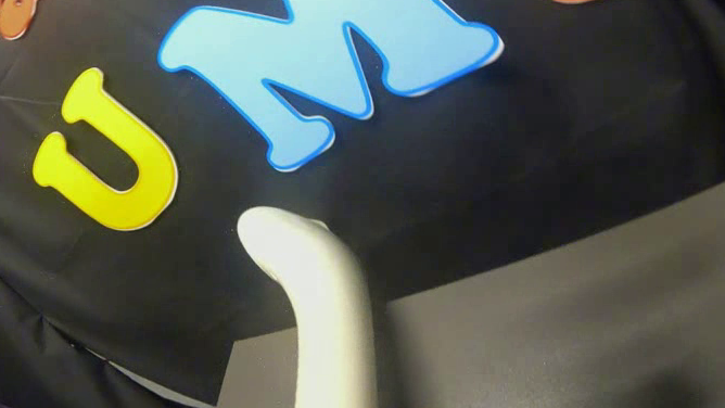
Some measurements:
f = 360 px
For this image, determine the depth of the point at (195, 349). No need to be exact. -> 71 centimeters.
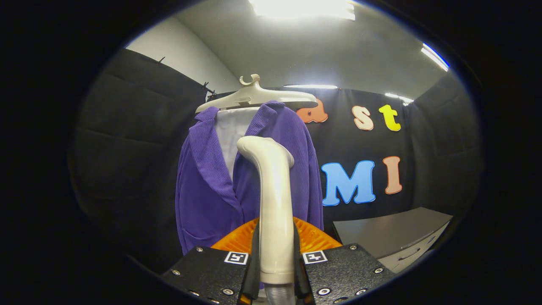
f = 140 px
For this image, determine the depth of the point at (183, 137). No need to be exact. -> 82 centimeters.
